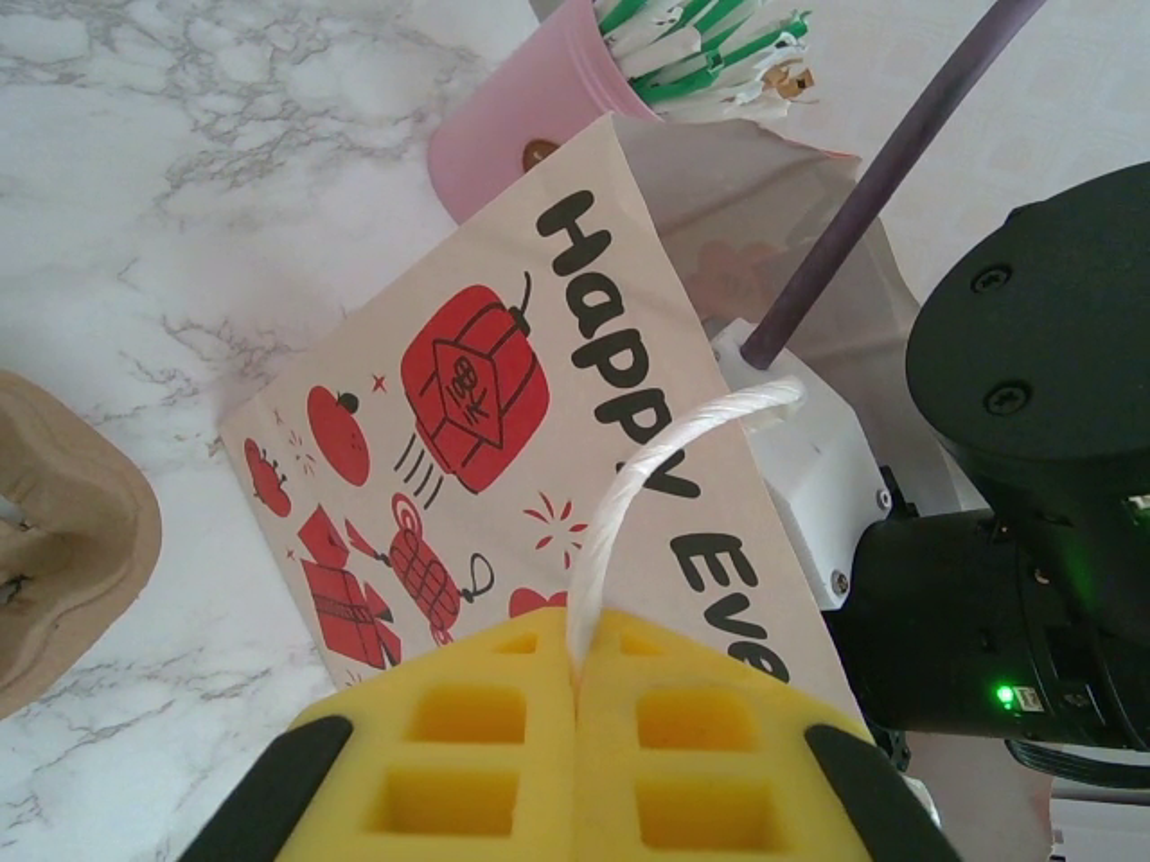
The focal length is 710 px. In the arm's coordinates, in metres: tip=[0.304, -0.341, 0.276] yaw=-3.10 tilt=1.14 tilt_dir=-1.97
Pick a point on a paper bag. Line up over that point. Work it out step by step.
Paper bag: pixel (428, 462)
Where the gripper would land: (117, 712)
Gap right in the image ≈ 0.032 m
Gap up in the image ≈ 0.067 m
Image right, in the arm's axes = (cos(yaw), sin(yaw)) = (cos(-3.10), sin(-3.10)) = (-0.999, -0.042)
Image up, in the arm's axes = (-sin(yaw), cos(yaw)) = (0.042, -0.999)
Move = gap right * image right + gap up * image up = 0.032 * (-0.999, -0.042) + 0.067 * (0.042, -0.999) = (-0.029, -0.068) m
New position = tip + move = (0.304, -0.341) + (-0.029, -0.068) = (0.275, -0.409) m
Distance to move = sqrt((-0.029)^2 + (-0.068)^2) = 0.074 m
Already lined up (within 0.02 m)? 0.074 >= 0.02, so no
